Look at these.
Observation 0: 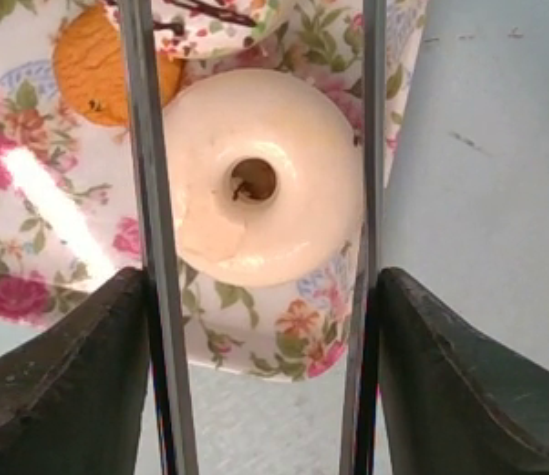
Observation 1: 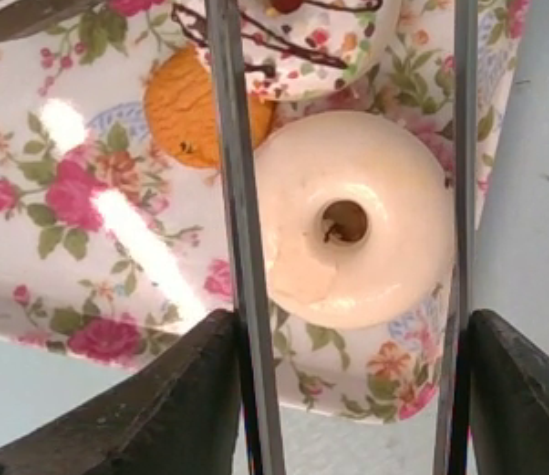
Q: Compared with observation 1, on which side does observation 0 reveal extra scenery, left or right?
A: right
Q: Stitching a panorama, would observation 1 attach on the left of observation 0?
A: yes
